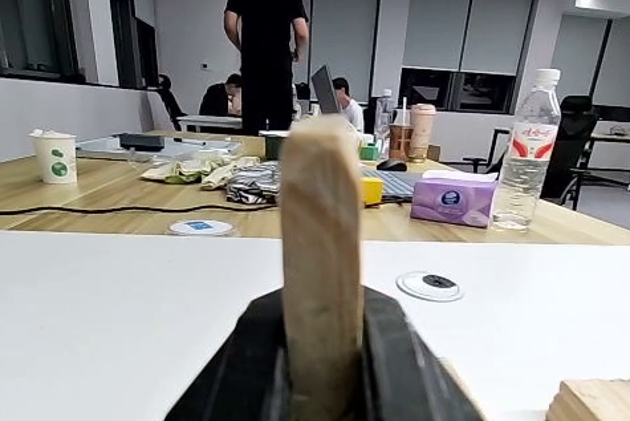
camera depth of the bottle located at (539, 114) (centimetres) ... 54
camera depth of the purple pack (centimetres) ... 59
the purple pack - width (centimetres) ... 6
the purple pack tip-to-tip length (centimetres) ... 11
